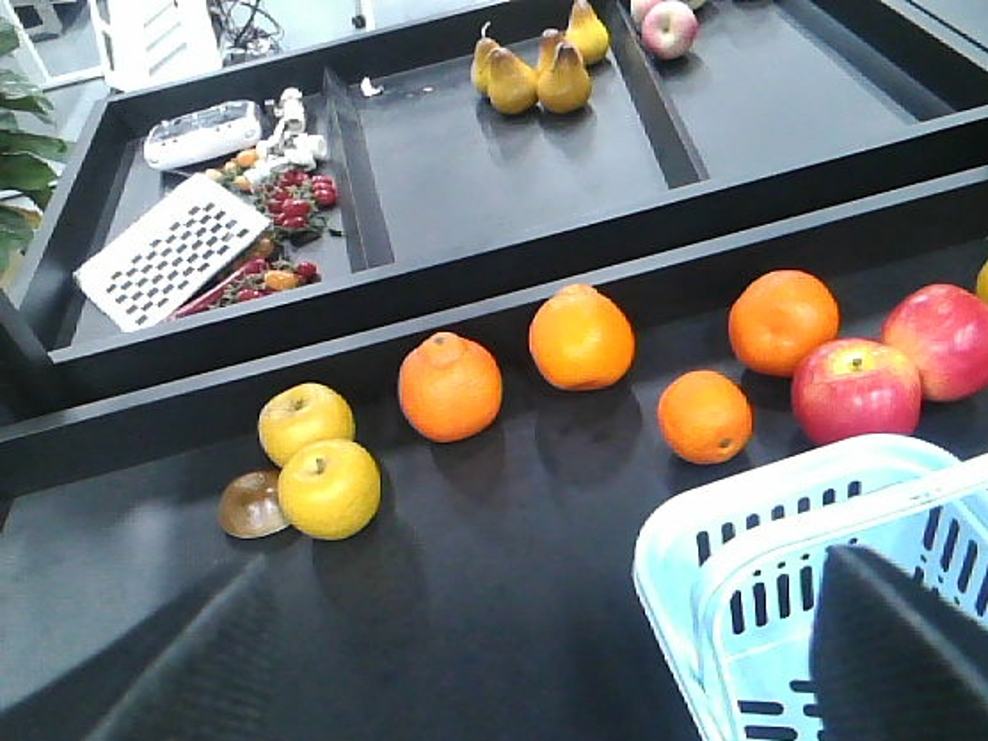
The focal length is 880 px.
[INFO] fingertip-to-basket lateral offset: 7.9 centimetres to the right
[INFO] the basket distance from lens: 36.5 centimetres
